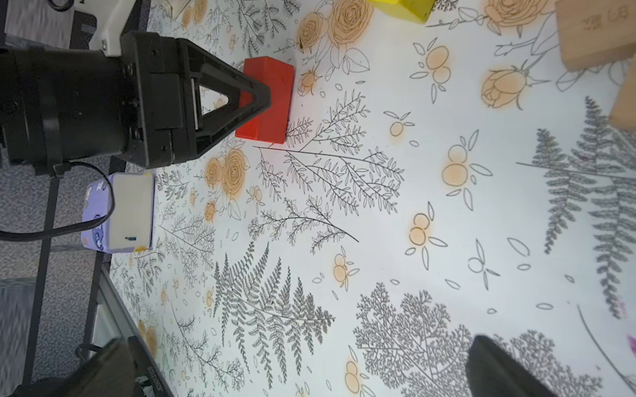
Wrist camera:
Need depth of the spot at (x=456, y=84) from the camera. [cm] Number only.
18.0

what depth is the spot at (x=245, y=174) at
[cm] Number only.
31.4

Distance of the spot at (x=610, y=214) from the lens? [cm] Number only.
14.0

Can you tell if the spot at (x=274, y=269) is closer to the camera than the spot at (x=534, y=326)? Yes or no?
No.

What is the Euclidean distance between the spot at (x=534, y=326) and the spot at (x=514, y=314)? [cm] Number only.
0.8

Find the depth of the spot at (x=514, y=314). [cm] Number only.
16.2

Less than 140 centimetres from the camera: is that where the spot at (x=11, y=304) is? Yes or no?
Yes.

